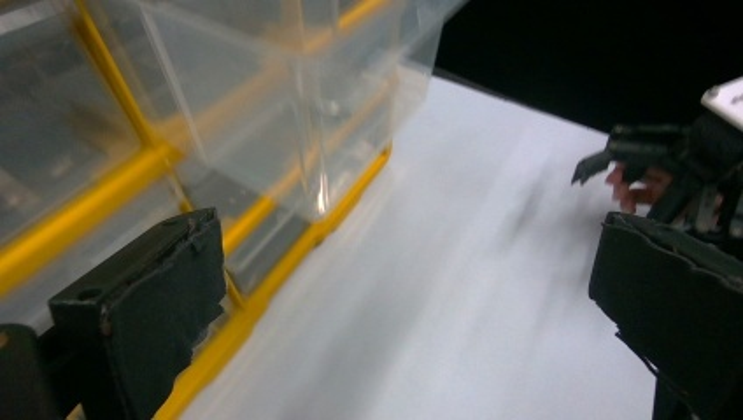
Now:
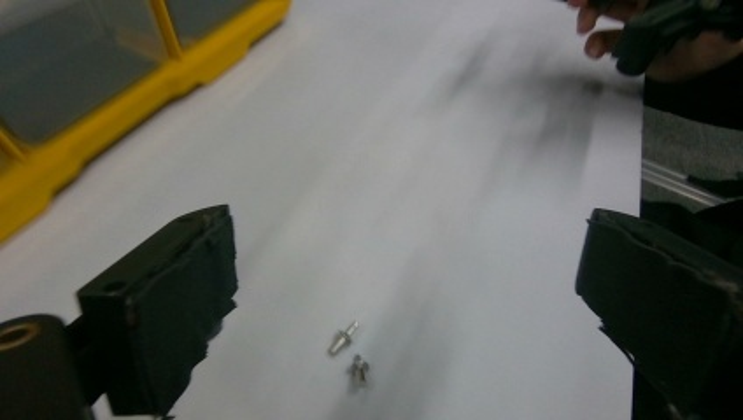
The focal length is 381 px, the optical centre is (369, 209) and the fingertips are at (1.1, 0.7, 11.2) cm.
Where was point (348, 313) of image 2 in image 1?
out of view
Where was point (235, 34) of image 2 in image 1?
[358, 188]
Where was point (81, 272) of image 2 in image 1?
[268, 395]
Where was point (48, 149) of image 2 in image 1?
[254, 297]
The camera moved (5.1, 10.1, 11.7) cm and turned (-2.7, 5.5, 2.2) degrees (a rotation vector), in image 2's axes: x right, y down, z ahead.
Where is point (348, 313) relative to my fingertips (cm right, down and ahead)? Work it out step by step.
In image 1: out of view, so can't triangulate
Estimated depth ≈ 20.0 cm
Right of the camera = (x - centre x) * depth / focal length = (348 - 369) * 20.0 / 381 = -1.1 cm
Down from the camera = (y - centre y) * depth / focal length = (313 - 209) * 20.0 / 381 = 5.5 cm
From the fingertips = (right, down, depth) - fingertips = (-1.1, 5.5, 20.0) - (1.1, 0.7, 11.2) = (-2.2, 4.8, 8.8) cm
Between the fingers? no
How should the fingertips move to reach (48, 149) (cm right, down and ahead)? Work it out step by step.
In image 1: (254, 297)
Lens distortion: small
With the camera's turn undone = (254, 297) rotated by (2.7, -5.5, -2.2) degrees = (217, 286)
Shift in x = 217 - 48 = 169 px
Pixels from centre = 217 - 369 = -152 px
Depth = (focal length * move right - pixels from centre * move ahead) / shift = (381 * 5.1 - (-152) * 11.7) / 169 = (1943.1 - (-1778.4)) / 169 = 3721.5 / 169 = 22.0 cm
Right of the camera ≈ -18.8 cm
Down from the camera ≈ -3.5 cm
From the fingertips = (right, down, depth) - fingertips = (-18.8, -3.5, 22.0) - (1.1, 0.7, 11.2) = (-19.9, -4.2, 10.8) cm
Between the fingers? no
